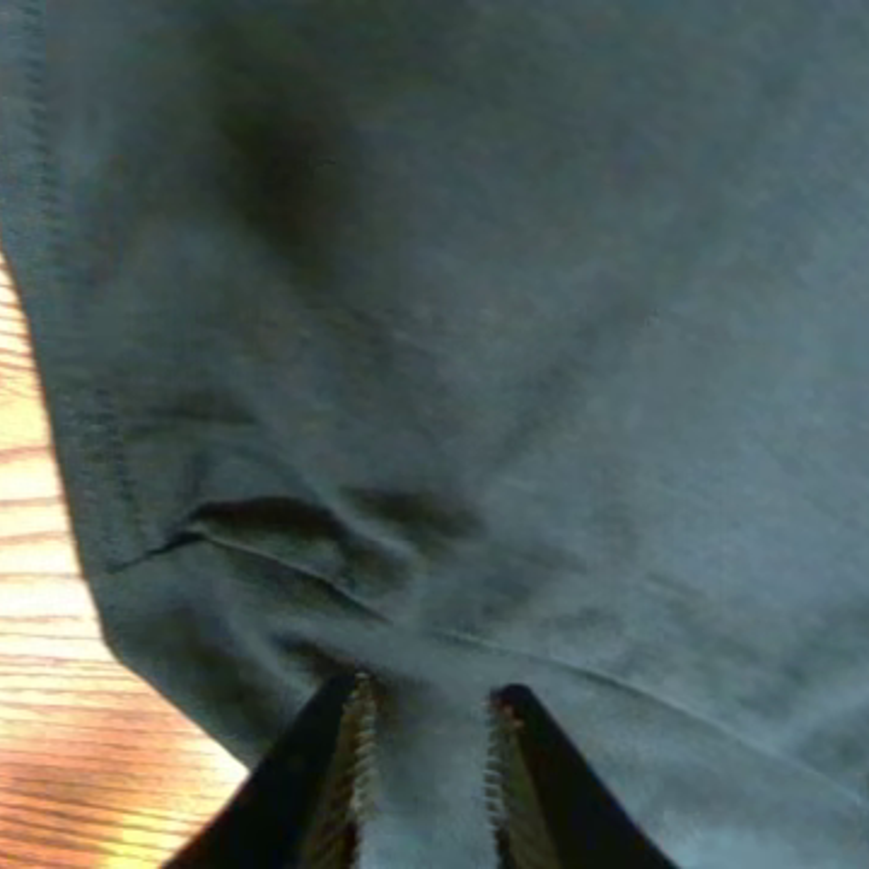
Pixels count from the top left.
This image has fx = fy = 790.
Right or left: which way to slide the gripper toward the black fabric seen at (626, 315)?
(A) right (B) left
A
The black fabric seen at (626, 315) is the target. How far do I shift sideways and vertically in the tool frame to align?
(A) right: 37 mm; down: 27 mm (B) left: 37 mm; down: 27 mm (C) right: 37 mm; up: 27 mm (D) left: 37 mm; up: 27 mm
C
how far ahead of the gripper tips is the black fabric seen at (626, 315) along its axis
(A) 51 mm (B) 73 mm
B
